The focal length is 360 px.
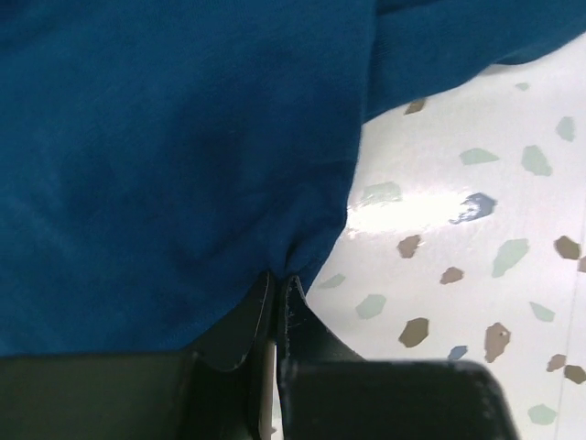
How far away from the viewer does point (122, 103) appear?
12.3 centimetres

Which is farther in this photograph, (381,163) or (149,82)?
(381,163)

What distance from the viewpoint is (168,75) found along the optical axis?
12.0cm

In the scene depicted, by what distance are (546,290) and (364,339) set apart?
8.4 centimetres

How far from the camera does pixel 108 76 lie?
12.1cm

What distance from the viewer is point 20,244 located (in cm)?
13.8

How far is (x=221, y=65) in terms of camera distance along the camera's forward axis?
0.395 feet

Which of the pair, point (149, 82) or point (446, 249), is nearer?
point (149, 82)

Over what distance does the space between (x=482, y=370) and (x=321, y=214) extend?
10.8 cm

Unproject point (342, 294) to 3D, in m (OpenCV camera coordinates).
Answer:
(0.019, 0.031, 0.156)

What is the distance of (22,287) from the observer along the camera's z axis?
0.14 m

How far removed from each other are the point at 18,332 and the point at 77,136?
0.09 meters

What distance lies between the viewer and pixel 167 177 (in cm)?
13.2

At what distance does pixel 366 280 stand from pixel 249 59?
0.324 ft

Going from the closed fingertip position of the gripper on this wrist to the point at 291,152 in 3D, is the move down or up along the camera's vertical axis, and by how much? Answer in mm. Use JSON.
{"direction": "up", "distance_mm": 50}

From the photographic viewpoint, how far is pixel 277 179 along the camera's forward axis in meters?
0.14

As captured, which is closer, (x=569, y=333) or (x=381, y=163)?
(x=381, y=163)

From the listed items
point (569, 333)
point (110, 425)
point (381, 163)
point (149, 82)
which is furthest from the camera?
point (569, 333)

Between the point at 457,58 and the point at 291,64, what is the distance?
0.06m

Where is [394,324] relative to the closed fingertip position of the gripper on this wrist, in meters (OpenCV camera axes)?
(0.051, 0.021, 0.012)

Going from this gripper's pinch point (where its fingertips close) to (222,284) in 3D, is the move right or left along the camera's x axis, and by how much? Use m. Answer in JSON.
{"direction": "left", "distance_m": 0.023}

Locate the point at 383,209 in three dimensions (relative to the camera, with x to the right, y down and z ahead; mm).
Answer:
(34, -6, 146)

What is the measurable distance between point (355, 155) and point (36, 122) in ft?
0.38

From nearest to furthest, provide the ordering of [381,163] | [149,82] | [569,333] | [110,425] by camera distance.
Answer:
[110,425], [149,82], [381,163], [569,333]

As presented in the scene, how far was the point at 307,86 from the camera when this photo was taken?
0.406 ft

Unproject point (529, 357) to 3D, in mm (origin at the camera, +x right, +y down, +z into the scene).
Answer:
(109, 64, 167)

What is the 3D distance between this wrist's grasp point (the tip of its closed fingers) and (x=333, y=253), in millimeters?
26
